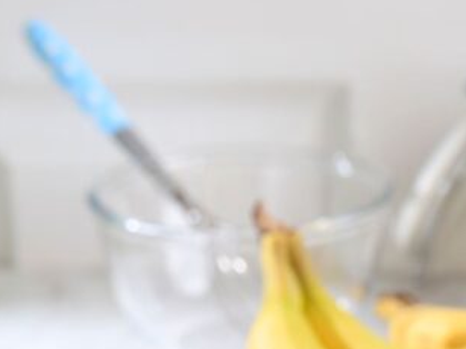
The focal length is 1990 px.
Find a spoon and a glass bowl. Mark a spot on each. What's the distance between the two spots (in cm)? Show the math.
Spoon: pixel (107, 113), depth ~ 121.4 cm
Glass bowl: pixel (225, 255), depth ~ 116.9 cm
Offset in the image plane ~ 11.5 cm
Depth offset = 121.4 - 116.9 = 4.5 cm
Straight-line distance = sqrt(offset in the image plane**2 + depth offset**2) = sqrt(11.5**2 + 4.5**2) = 12.3 cm
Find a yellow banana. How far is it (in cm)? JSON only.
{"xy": [349, 326], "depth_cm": 108.6}
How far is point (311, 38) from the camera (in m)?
1.304
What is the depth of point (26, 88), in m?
1.321
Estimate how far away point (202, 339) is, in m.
1.212
